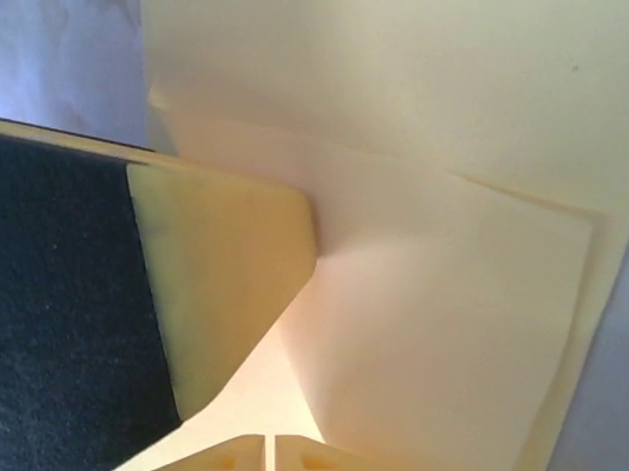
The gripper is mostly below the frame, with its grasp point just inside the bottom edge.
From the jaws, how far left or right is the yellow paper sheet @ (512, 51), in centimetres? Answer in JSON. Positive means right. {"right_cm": 3.1}
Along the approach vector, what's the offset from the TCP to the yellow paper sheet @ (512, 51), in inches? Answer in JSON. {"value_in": 0.2}
